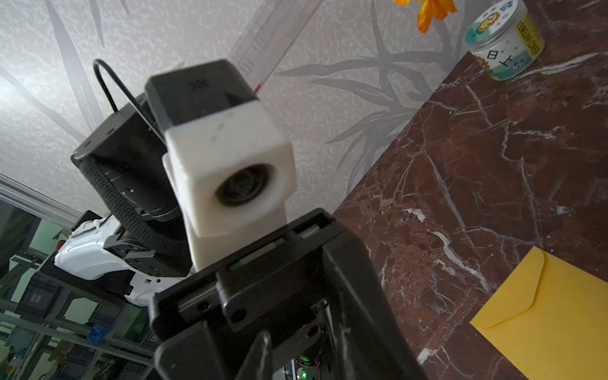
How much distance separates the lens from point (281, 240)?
13.9 cm

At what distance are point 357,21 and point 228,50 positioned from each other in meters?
0.288

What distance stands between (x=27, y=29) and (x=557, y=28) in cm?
94.8

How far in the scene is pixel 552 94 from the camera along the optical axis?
0.376 m

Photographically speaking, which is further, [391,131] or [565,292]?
[391,131]

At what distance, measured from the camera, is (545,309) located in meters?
0.267

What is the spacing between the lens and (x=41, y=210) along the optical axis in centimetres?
62.2

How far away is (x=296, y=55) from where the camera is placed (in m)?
0.592

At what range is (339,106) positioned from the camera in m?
0.647

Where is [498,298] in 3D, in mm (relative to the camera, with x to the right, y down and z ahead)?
(223, 115, 302)

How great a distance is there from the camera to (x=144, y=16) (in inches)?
20.66

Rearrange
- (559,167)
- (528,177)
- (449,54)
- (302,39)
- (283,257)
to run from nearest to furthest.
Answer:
(283,257) → (559,167) → (528,177) → (302,39) → (449,54)

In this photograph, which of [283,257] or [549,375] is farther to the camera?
[549,375]

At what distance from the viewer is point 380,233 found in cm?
51.2

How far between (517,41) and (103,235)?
61.2 cm

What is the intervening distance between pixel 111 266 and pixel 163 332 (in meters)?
0.210

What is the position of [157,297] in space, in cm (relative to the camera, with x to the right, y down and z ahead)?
(-6.6, 4.6, 11.9)

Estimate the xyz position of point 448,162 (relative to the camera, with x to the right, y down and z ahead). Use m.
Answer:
(0.254, -0.045, 0.467)

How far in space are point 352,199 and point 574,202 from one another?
1.322 feet

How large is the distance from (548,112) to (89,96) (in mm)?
831

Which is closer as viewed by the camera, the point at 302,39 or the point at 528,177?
the point at 528,177

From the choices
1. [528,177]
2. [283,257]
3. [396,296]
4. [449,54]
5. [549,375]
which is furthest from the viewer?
[449,54]

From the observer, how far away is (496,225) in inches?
13.64
